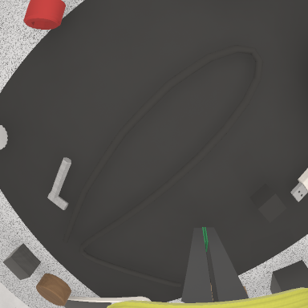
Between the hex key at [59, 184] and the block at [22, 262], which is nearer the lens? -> the hex key
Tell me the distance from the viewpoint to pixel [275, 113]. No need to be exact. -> approximately 11 cm
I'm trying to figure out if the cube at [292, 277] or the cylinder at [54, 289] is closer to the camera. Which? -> the cube
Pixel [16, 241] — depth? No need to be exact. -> approximately 19 cm
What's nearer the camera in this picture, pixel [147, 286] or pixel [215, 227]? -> pixel [215, 227]
